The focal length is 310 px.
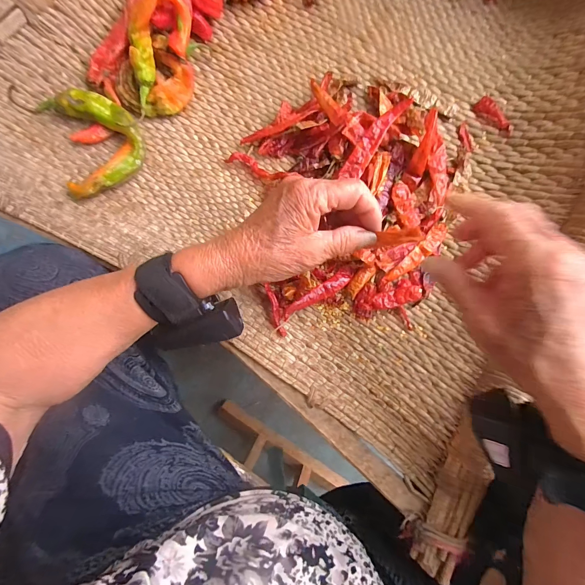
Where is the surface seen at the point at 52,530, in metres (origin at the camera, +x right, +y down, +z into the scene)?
(-0.209, 0.208, 0.269)

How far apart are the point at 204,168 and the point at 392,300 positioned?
255 mm

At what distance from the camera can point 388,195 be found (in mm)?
331

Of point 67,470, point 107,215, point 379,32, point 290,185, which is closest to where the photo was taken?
point 290,185

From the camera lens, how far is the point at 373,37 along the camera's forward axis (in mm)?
376

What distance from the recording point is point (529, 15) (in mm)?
380

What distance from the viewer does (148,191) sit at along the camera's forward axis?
34.2 centimetres

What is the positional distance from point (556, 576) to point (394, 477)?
11.8 centimetres

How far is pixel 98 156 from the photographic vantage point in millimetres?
338

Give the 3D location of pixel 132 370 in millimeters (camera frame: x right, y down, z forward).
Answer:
(-152, 74, 292)

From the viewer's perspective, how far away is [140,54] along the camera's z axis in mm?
312

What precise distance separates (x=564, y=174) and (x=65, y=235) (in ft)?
1.64

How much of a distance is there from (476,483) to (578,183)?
29.4 cm

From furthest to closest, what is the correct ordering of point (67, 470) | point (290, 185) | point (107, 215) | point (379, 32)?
point (379, 32), point (107, 215), point (67, 470), point (290, 185)

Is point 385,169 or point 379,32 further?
point 379,32

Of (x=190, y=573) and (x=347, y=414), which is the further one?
(x=347, y=414)

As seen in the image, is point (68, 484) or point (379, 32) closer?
point (68, 484)

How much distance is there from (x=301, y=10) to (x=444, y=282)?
0.39 m

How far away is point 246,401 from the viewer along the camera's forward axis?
67.4 centimetres

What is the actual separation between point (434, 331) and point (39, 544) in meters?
0.41

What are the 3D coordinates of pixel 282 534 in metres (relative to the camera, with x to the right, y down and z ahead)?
(-0.009, 0.209, 0.267)

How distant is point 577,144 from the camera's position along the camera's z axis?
12.18 inches

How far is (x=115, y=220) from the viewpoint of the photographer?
32.3 centimetres
